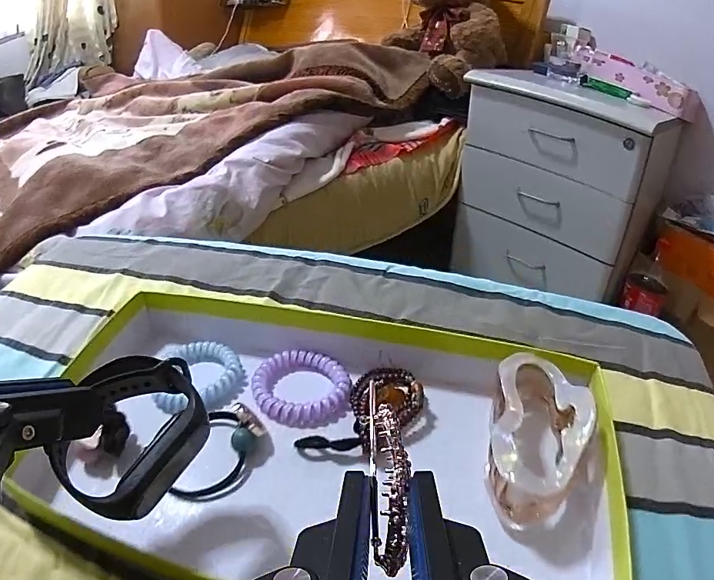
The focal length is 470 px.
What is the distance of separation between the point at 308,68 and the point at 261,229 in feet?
1.855

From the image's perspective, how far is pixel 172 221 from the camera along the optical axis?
1.977 feet

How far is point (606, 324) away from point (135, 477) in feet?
1.027

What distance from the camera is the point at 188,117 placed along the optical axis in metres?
1.067

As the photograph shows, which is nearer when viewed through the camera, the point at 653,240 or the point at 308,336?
the point at 308,336

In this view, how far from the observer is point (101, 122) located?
3.858 ft

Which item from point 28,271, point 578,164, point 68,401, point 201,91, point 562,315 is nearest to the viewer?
point 68,401

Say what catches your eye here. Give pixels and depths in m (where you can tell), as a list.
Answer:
- rose-gold chain (392,467)
- teal bead (241,440): 0.212 m

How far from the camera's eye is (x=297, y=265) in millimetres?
363

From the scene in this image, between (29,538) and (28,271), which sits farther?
(28,271)

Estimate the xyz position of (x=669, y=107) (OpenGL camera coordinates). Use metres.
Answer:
(0.697, 0.455, -0.860)

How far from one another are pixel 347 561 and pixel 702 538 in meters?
0.208

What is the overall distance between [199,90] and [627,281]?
1.205 meters

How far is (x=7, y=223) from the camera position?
56.4 cm

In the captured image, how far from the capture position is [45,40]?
1.891 metres

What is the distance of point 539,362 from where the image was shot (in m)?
0.229

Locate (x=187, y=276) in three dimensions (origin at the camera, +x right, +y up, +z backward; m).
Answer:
(-0.132, 0.014, -0.354)

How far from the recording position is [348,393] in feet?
0.801
